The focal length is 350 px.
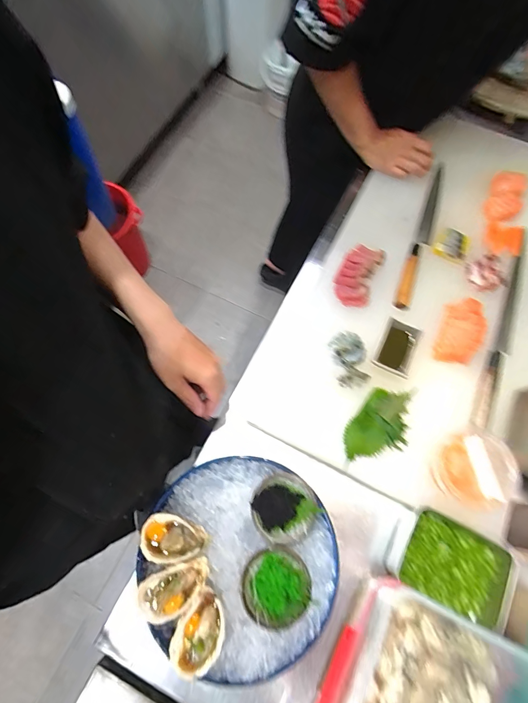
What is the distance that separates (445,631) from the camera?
1.241 feet

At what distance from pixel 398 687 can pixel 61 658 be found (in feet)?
3.990

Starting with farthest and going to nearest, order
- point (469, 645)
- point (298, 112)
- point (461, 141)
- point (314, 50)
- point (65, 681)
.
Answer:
point (65, 681)
point (298, 112)
point (461, 141)
point (314, 50)
point (469, 645)

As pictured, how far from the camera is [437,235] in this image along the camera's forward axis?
2.029 feet

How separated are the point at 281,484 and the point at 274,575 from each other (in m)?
0.100

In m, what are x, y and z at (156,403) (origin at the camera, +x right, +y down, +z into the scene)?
(-0.123, 0.059, 0.398)

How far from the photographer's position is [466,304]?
22.81 inches

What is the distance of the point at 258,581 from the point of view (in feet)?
1.305

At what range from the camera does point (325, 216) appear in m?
1.037

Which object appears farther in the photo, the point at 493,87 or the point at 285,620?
the point at 493,87

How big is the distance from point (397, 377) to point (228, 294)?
111.3cm

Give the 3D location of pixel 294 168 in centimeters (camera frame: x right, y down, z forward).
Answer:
(8.9, -53.0, 101.1)

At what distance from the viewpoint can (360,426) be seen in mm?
511

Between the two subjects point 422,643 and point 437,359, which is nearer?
point 422,643

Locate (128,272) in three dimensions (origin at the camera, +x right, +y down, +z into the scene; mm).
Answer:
(-158, -92, 406)

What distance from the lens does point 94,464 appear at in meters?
0.376

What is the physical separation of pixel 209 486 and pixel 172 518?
5.9 centimetres

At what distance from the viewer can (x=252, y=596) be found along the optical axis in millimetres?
394

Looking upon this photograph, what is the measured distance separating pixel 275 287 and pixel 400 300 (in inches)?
39.87

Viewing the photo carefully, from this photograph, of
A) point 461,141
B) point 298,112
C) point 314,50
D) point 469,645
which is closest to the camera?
point 469,645

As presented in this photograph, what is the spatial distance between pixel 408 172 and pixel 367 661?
2.537 ft

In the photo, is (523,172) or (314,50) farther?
(523,172)

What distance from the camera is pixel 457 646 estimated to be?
0.374 metres
